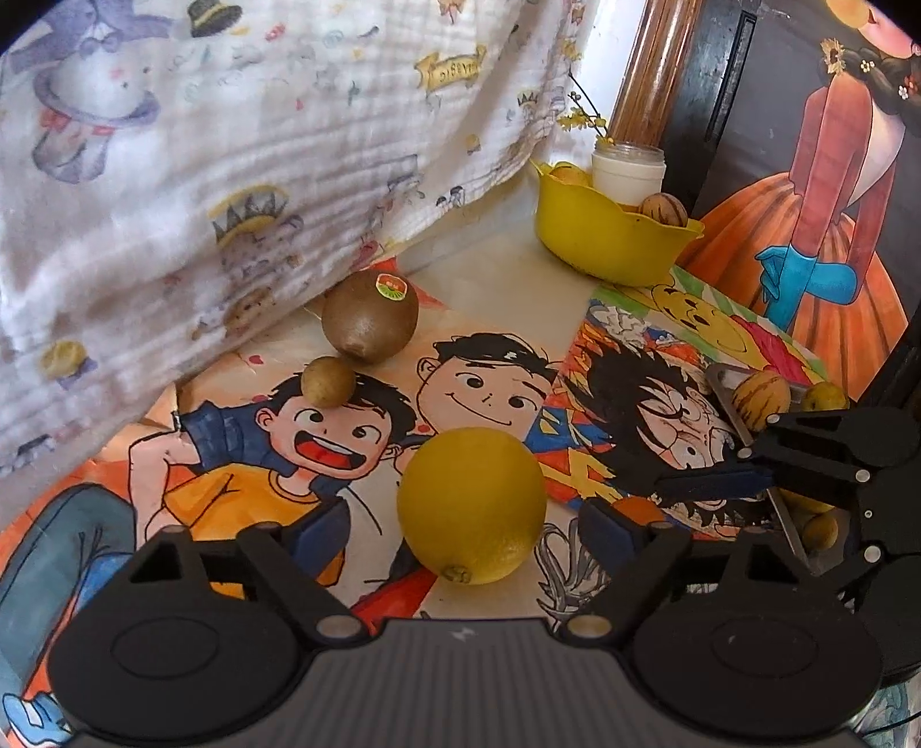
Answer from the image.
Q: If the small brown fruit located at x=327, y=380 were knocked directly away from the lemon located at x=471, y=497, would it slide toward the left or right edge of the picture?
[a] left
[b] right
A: a
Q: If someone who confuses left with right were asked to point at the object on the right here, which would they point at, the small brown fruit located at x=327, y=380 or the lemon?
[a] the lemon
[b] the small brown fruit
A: b
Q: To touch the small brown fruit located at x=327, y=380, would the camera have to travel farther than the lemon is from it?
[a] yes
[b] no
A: a
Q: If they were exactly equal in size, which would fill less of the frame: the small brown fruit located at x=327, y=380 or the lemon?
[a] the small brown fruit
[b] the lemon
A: a
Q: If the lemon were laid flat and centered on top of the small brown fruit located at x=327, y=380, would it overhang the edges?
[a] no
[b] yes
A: b
